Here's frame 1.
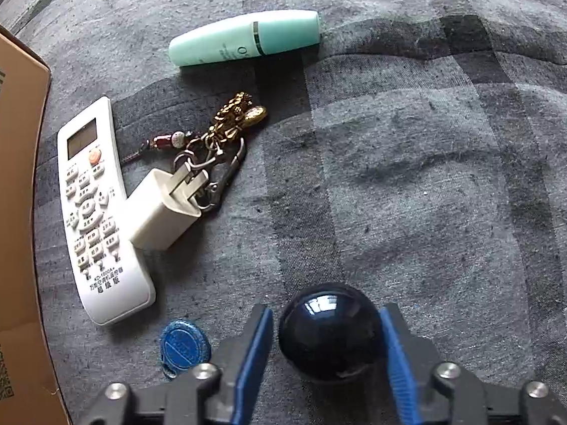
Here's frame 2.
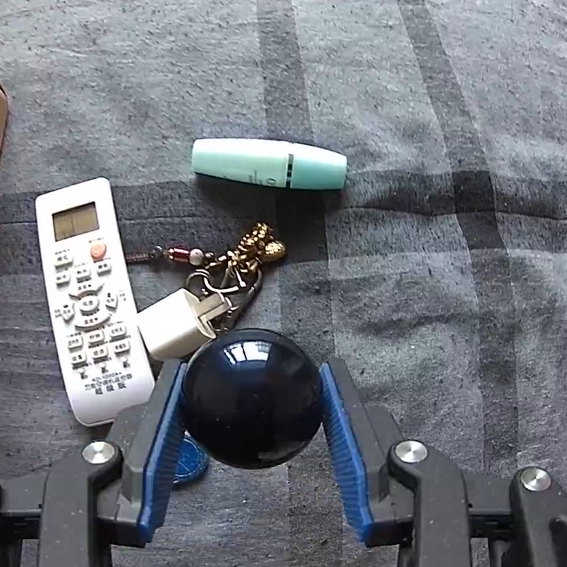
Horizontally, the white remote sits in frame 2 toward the left.
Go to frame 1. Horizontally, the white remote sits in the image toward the left.
